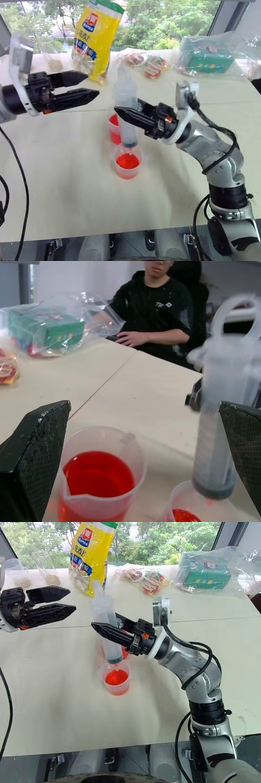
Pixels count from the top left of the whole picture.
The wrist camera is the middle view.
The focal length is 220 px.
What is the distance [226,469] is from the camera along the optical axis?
182mm

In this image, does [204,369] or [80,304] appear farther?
[80,304]

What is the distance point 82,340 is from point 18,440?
62.1 centimetres

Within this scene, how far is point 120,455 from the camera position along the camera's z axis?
25.3 cm

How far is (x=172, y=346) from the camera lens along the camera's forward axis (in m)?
1.161

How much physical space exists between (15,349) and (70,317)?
175mm

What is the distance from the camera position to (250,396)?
0.152 meters

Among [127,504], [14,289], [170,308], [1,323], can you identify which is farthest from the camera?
[170,308]

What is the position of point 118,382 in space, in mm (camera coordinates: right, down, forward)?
(-30, -23, 542)

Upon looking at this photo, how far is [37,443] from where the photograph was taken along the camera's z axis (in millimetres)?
66

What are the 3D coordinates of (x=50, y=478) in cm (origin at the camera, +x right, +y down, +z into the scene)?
(-2.9, 3.2, 7.6)

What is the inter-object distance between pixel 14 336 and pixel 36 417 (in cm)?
57.0

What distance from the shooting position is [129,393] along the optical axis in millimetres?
507

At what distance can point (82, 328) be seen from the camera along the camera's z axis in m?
0.627

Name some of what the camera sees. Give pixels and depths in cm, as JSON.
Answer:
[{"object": "wider cup", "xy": [100, 476], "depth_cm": 25.1}]

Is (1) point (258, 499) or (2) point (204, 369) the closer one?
(1) point (258, 499)

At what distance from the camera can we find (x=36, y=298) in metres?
0.832

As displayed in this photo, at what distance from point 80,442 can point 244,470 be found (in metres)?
0.193
